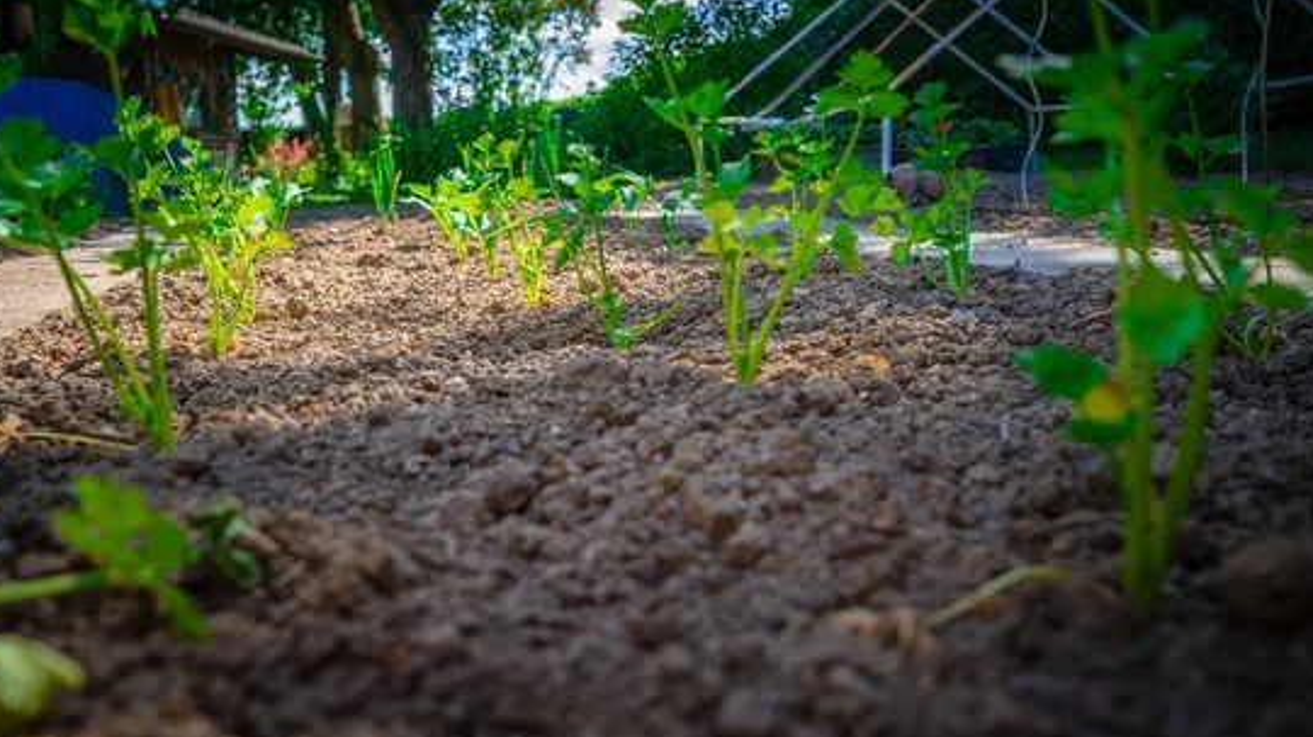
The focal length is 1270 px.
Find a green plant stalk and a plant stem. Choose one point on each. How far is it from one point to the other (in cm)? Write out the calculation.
Green plant stalk: pixel (1141, 373), depth ~ 45.5 cm
Plant stem: pixel (1185, 453), depth ~ 44.5 cm
Offset across the image ~ 3.0 cm
Depth offset = 45.5 - 44.5 = 1.0 cm
Total distance = sqrt(offset across the image**2 + depth offset**2) = sqrt(3.0**2 + 1.0**2) = 3.2 cm
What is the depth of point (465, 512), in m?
0.542
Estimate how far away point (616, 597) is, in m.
0.482
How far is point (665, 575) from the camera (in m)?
0.499
